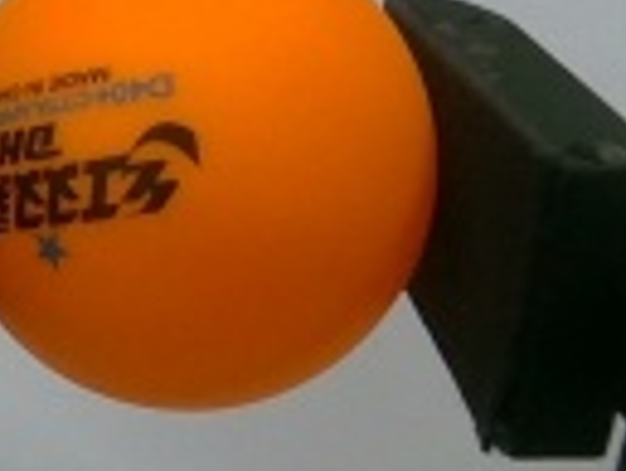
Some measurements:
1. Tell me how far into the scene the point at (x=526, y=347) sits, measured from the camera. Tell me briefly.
The depth of the point at (x=526, y=347) is 8.4cm.
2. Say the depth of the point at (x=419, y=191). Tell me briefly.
Seen from the camera, the point at (x=419, y=191) lies at a depth of 8.9cm.
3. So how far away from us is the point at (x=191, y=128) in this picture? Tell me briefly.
Relative to the camera, the point at (x=191, y=128) sits at a depth of 7.7cm.
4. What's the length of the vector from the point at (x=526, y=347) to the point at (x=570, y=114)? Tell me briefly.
The real-world distance between the point at (x=526, y=347) and the point at (x=570, y=114) is approximately 1.8cm.
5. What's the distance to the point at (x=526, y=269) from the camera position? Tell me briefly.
In camera coordinates, the point at (x=526, y=269) has a depth of 8.1cm.
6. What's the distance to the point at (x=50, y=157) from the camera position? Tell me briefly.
The distance between the lens and the point at (x=50, y=157) is 7.8cm.
